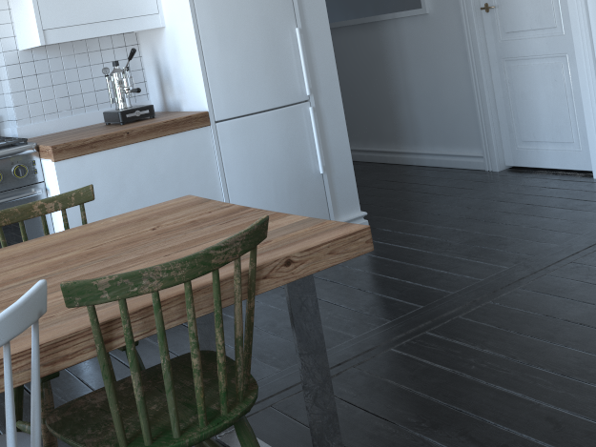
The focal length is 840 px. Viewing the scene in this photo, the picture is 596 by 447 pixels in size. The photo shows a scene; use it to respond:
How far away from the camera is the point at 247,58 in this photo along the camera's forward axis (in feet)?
13.8

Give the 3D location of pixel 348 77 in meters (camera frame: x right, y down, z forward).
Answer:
(0.42, -1.21, 6.91)

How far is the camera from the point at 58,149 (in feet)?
12.4

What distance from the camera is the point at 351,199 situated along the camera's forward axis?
4774 mm

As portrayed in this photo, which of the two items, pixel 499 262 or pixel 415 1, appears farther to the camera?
pixel 415 1

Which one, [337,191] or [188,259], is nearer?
[188,259]

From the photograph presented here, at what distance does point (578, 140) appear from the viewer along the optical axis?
5.19 metres

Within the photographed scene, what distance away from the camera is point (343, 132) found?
4.70m

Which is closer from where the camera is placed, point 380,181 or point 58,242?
point 58,242

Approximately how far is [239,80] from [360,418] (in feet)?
6.69

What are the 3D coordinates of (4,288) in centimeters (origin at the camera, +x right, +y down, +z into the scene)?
(-72, 15, 216)

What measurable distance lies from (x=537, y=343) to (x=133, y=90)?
7.58 ft

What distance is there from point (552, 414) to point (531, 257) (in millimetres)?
1442

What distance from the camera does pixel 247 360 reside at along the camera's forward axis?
6.41ft

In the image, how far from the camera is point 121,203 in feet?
13.1

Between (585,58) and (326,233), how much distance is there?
11.0 ft

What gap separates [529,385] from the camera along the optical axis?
2713 millimetres

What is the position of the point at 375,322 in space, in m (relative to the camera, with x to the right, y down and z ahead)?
(0.31, 0.39, 3.48)

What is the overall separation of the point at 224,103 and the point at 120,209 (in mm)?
721

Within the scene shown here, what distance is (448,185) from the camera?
5.61 metres

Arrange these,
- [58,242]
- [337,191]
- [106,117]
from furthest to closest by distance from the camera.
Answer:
1. [337,191]
2. [106,117]
3. [58,242]

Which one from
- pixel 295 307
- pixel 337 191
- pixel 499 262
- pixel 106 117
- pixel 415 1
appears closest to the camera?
pixel 295 307

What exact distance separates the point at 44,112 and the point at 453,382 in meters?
2.66
